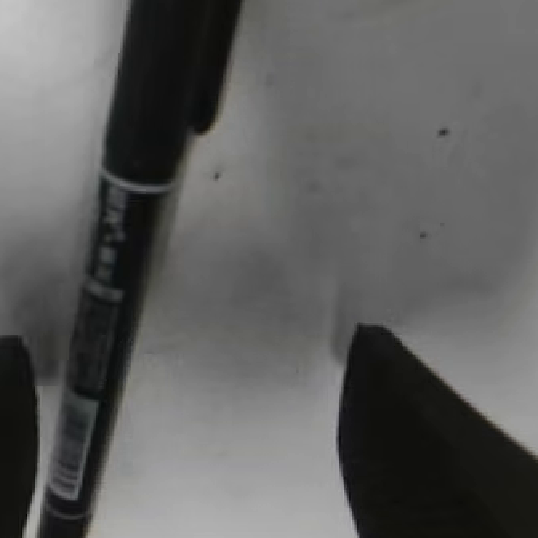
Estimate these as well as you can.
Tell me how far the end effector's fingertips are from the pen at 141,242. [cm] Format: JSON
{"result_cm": 2.7}

